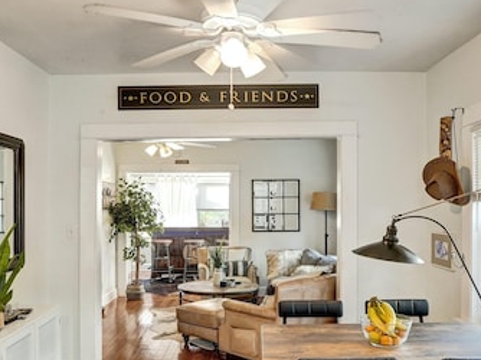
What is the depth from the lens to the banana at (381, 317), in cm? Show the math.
Edges: (367, 302), (395, 326)
True size across the view ≈ 18.7 cm
Apparent size = sqrt((395 - 367)^2 + (326 - 302)^2) = 37 px
Focal length ≈ 470 px
Distance = focal length * true size / apparent size = 470 * 18.7 / 37 = 237.5 cm
